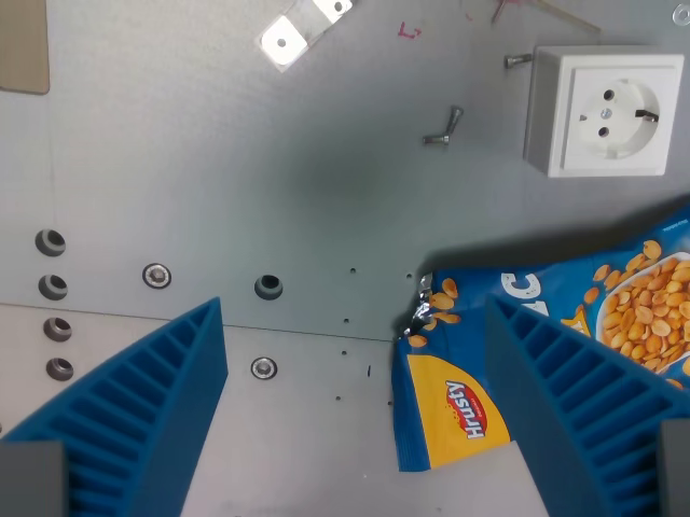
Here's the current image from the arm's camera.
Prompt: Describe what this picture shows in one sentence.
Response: A robot gripper with blue ribbed fingers hovers over a grey metal surface with holes in it, where a blue snack bag, a white power socket and a few small metal parts are lying.

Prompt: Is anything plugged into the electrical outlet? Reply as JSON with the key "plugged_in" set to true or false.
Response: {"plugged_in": false}

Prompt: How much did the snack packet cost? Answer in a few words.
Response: Can't tell from the photo.

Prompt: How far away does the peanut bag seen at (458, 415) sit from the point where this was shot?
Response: 508 millimetres

